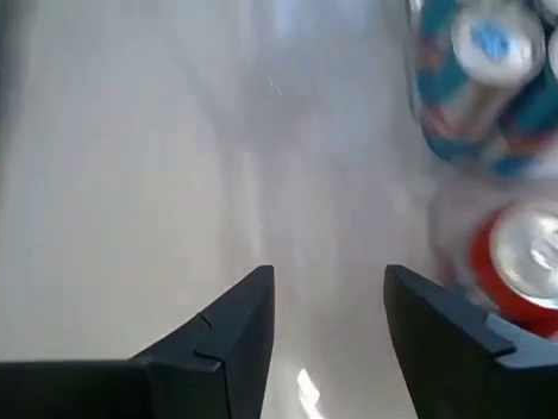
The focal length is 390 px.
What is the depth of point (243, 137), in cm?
35.4
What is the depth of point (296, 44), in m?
0.37
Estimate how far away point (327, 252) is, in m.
0.33
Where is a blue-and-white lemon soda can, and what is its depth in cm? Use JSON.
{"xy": [490, 60], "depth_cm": 20.7}
